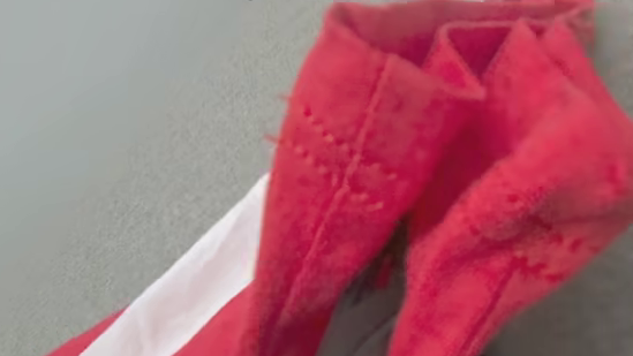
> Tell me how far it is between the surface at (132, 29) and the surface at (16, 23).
4.1 in
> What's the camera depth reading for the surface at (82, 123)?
26.7 in
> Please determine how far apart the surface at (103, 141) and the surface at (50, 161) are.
2.6 in
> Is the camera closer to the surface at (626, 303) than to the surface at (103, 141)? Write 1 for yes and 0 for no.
1
